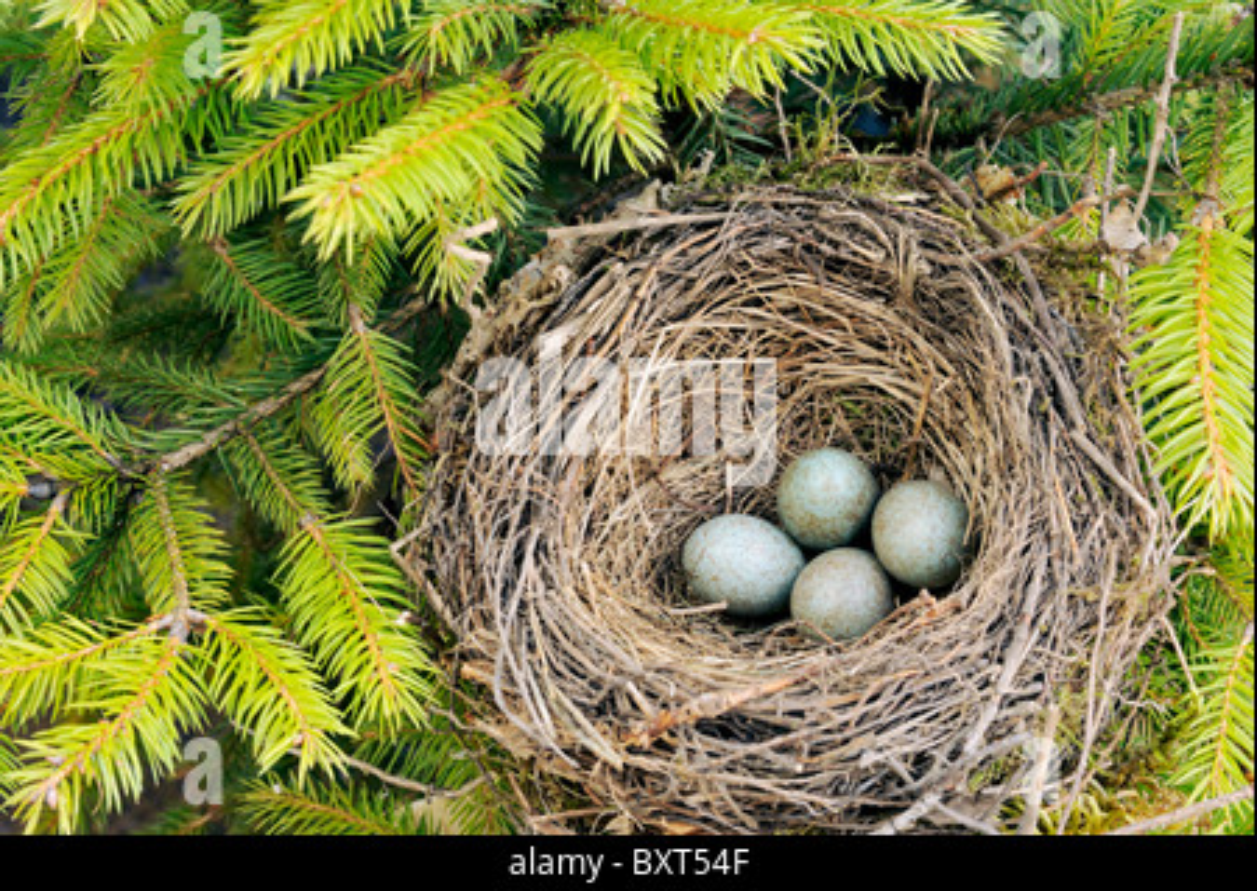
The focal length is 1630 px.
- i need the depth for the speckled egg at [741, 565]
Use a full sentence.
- The range from the camera to the speckled egg at [741, 565] is 41.7 centimetres.
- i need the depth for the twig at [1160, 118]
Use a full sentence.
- The range from the camera to the twig at [1160, 118] is 33.3 centimetres.
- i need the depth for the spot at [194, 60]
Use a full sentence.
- The range from the camera to the spot at [194, 60] is 33.6 centimetres.
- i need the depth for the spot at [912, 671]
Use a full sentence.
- The range from the camera to the spot at [912, 671] is 35.4 centimetres.
